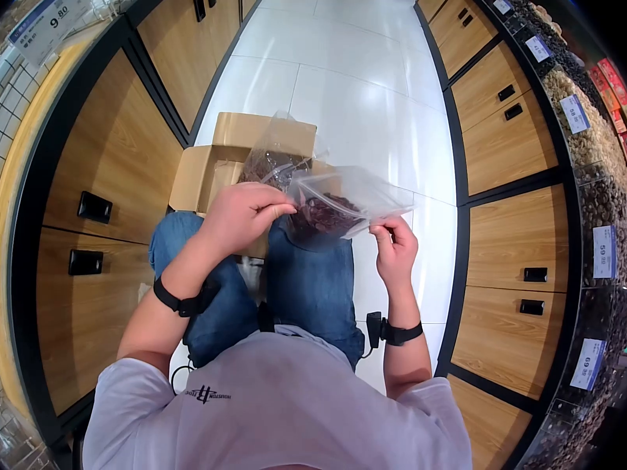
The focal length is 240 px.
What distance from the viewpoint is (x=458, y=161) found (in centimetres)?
107.3

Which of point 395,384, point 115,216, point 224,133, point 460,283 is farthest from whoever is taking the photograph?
point 460,283

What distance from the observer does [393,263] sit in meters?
0.360

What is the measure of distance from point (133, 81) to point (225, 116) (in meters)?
0.409

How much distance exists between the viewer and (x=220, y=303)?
1.479ft

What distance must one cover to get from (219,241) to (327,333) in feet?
1.072

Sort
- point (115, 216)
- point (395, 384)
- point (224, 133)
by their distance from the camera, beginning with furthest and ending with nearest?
point (224, 133)
point (115, 216)
point (395, 384)

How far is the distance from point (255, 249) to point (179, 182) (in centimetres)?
36.1

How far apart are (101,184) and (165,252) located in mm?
214

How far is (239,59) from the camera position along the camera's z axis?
921mm

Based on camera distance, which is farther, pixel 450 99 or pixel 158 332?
pixel 450 99

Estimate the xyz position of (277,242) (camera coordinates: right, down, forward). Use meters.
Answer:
(-0.076, 0.016, 0.505)

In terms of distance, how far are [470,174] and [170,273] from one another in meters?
1.236

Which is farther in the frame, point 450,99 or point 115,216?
point 450,99

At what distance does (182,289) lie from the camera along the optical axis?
28.7 cm

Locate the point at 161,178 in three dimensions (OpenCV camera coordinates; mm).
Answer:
(-471, -183, 635)

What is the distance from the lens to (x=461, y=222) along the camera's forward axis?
1047 millimetres

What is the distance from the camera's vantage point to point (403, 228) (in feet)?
1.139

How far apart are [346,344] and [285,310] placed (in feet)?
0.546

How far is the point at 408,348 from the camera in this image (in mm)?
380

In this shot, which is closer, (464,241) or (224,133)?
(224,133)

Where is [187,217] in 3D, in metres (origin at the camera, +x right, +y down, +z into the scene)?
(-0.245, -0.035, 0.426)

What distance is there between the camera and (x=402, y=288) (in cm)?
37.2
